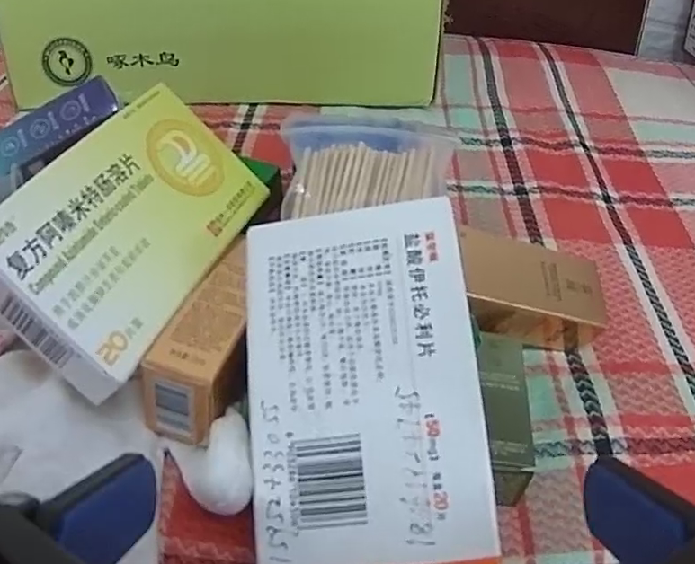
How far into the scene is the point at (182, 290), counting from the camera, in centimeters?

Roughly 22.5cm.

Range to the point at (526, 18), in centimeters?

Around 52.2cm.

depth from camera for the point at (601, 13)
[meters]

The point at (601, 13) sits about 0.514m away.

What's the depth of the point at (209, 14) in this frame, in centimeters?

I'd estimate 36.4cm.

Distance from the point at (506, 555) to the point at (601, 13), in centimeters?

I'd say 48.2cm.

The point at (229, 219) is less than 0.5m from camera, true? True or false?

True.

